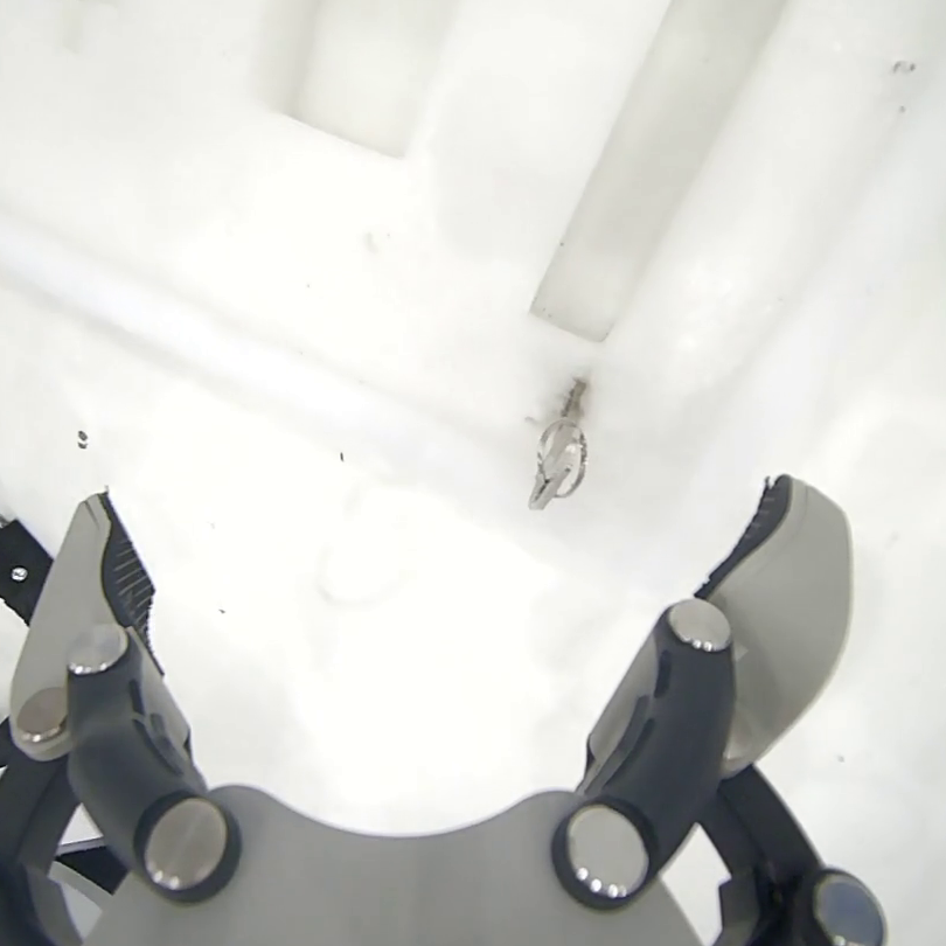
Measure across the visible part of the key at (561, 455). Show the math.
Real size ≈ 3.4 cm
Edge pixels: (554, 499), (574, 380)
Size in the image = √((574 - 554)² + (499 - 380)²) = 121 px
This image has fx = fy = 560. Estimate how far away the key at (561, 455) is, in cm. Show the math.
Depth = focal length × real size / size in the image = 560 × 3.4 / 121 = 15.7 cm
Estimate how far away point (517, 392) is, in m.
0.162
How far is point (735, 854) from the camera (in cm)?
7.9
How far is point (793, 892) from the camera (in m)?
0.068
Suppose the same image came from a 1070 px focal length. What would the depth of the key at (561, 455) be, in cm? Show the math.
Depth = focal length × real size / size in the image = 1070 × 3.4 / 121 = 30.1 cm
